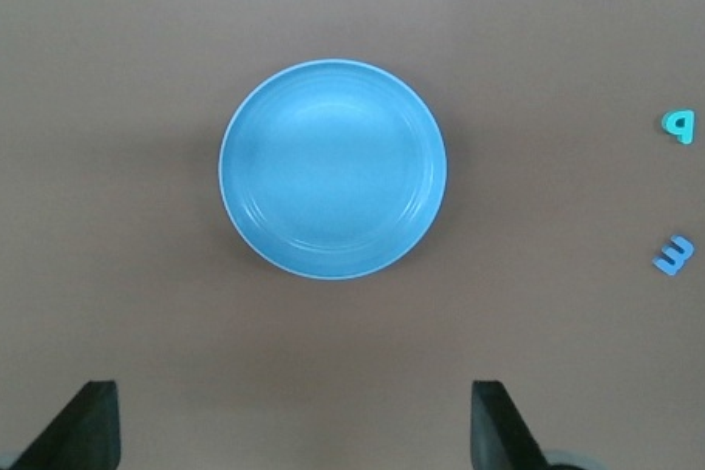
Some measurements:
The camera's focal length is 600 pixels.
Operator: pointing line of jaws within 21 mm of the blue plate at x=331, y=153
A) No B) Yes
Robot: A
Operator: Along the line the hand is pointing, how far ahead of the fingertips does the blue plate at x=331, y=153 lie?
A) 262 mm B) 376 mm
Robot: B
